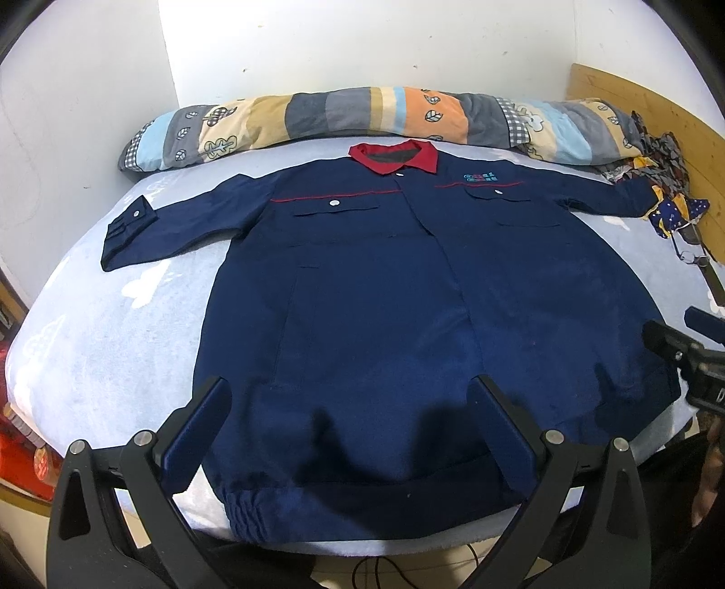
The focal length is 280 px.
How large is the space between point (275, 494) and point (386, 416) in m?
0.099

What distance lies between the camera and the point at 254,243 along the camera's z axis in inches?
12.53

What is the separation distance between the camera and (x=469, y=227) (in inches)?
12.88

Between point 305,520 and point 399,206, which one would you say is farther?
point 399,206

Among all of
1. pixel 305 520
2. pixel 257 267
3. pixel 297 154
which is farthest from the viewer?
pixel 297 154

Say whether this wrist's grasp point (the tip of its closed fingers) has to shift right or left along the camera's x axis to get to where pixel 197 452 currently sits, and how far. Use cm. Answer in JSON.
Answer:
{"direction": "left", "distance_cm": 4.9}

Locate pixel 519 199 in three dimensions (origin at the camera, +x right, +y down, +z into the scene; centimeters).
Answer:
(28.2, -16.1, 38.1)

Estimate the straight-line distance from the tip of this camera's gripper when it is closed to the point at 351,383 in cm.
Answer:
7.2

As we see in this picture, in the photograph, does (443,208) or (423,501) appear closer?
(423,501)

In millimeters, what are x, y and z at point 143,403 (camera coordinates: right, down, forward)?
(-199, 103, 204)

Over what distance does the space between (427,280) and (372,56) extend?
1.123 meters

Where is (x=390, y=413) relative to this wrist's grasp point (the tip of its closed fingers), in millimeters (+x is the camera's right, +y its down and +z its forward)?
(29, 46, 50)

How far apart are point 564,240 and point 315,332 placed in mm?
349

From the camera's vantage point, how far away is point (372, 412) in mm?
183

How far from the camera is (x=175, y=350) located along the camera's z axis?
244 millimetres

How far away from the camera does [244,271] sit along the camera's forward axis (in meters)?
0.274

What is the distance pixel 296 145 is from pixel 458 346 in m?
0.658

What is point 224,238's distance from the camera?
1.216 feet

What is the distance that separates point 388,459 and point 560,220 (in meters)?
0.416

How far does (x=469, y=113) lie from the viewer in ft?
1.867

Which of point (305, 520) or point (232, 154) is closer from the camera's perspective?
point (305, 520)

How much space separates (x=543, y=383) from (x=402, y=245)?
199 mm

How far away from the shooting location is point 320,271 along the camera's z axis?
0.909ft

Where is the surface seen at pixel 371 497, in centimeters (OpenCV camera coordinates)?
(1.5, 13.4, 15.2)

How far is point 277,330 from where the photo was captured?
0.751 ft

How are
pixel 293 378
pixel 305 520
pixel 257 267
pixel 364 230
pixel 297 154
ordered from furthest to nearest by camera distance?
pixel 297 154 > pixel 364 230 > pixel 257 267 > pixel 293 378 > pixel 305 520

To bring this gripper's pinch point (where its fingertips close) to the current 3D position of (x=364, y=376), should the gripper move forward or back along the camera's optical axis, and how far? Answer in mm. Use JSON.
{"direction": "forward", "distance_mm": 69}
